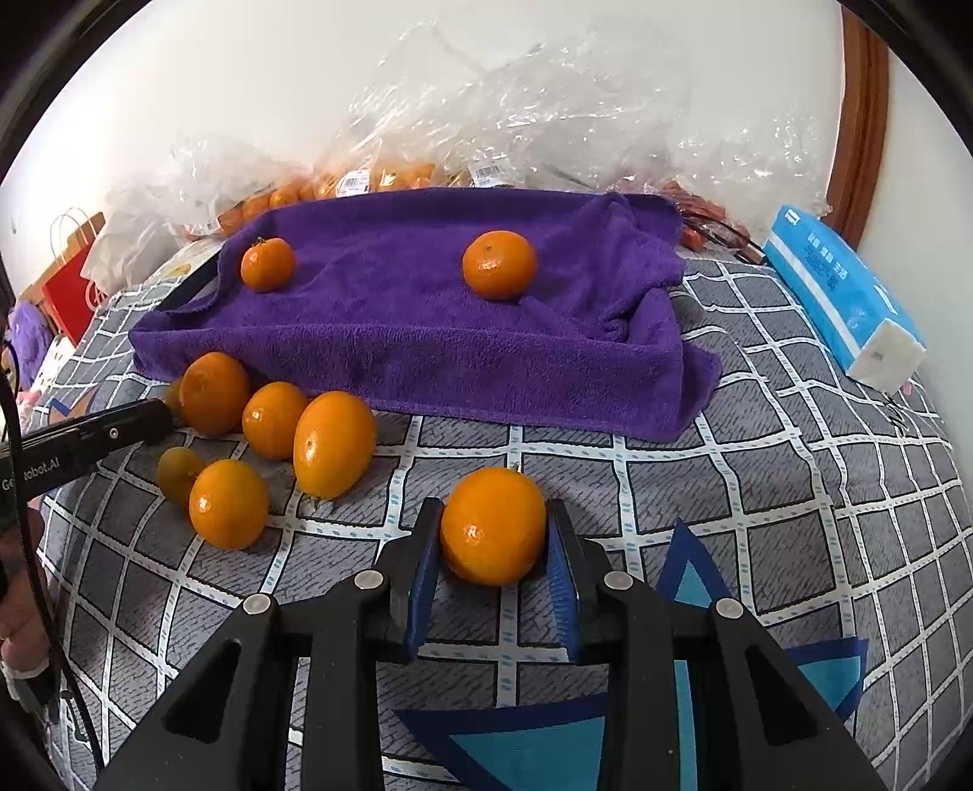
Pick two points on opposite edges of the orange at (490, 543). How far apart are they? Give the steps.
Real size ≈ 3.5 cm
Edges: (486, 585), (500, 467)
Size in pixels = sqrt((500 - 486)^2 + (585 - 467)^2) = 119 px
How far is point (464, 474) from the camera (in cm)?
13.7
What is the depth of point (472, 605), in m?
0.10
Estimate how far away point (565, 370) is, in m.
0.14
